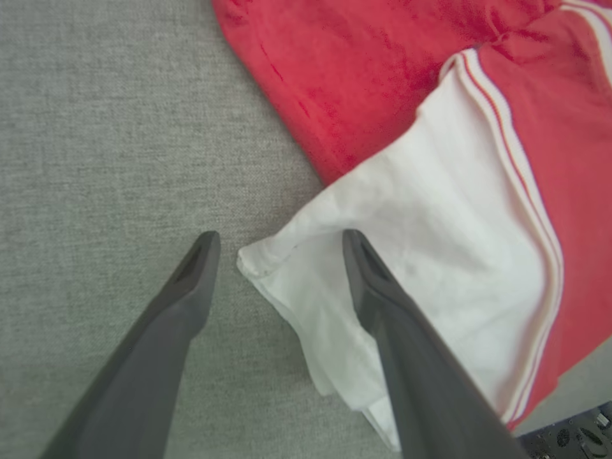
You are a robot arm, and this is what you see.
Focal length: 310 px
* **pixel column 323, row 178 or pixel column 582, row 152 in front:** pixel column 323, row 178
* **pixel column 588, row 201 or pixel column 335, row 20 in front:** pixel column 335, row 20
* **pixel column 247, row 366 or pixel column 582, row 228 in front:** pixel column 247, row 366
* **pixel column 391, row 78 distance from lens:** 12.9 cm
